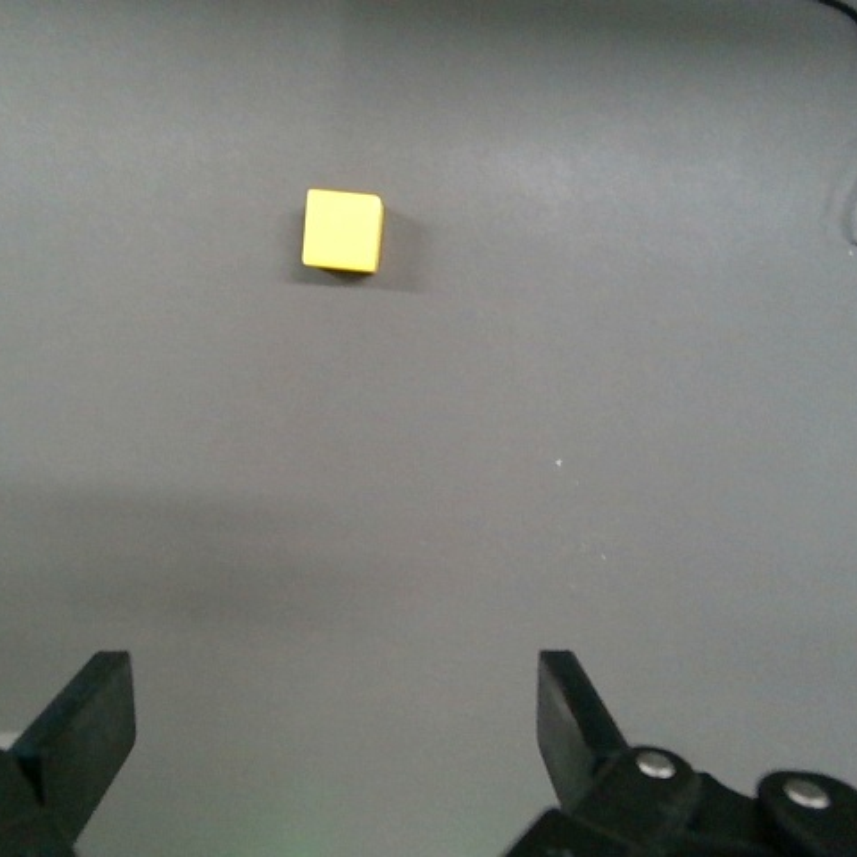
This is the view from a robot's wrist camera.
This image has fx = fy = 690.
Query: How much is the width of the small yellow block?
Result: 0.051m
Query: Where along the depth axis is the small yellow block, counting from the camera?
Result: 0.467m
